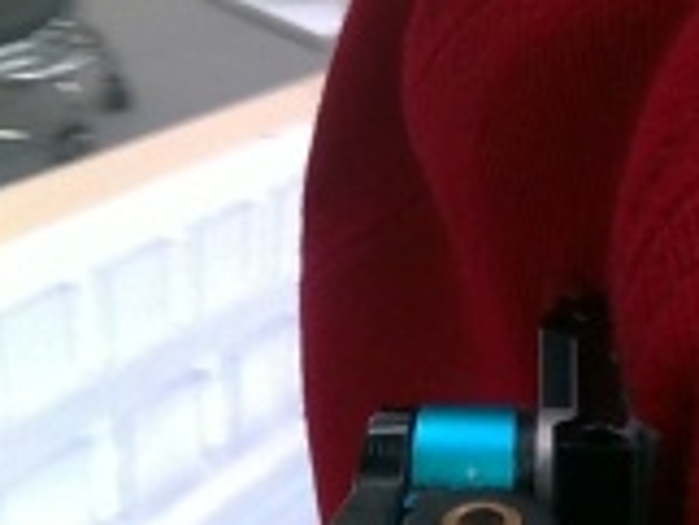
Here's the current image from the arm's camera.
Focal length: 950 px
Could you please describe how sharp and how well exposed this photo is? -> Blurry, with an overexposed left side
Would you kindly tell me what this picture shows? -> A close-up, blurry view shows dark red knitted fabric beside a white surface with rows of rectangular shapes, with black and bright blue gripper parts at the bottom.
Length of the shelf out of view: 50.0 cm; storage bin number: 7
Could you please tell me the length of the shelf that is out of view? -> The shelf is 50.0 cm long.
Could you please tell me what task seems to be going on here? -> Possibly handling a knitted fabric item
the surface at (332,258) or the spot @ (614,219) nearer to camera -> The spot @ (614,219).
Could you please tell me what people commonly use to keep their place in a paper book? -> A bookmark
